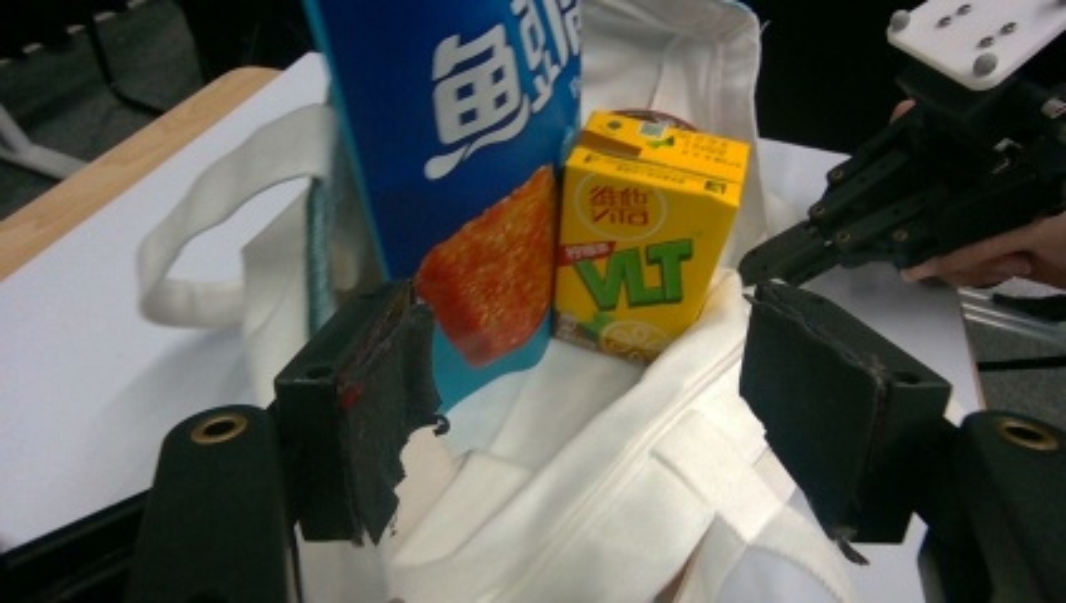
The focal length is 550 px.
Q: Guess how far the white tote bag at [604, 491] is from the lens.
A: 16.5 centimetres.
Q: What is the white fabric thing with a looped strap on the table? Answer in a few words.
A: A cloth tote bag
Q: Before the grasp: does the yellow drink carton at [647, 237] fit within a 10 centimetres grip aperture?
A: Yep.
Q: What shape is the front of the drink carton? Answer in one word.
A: Rectangular
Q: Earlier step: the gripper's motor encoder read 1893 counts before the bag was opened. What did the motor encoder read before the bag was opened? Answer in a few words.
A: 1893 counts
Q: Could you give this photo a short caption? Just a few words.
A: Gripper facing groceries in a bag
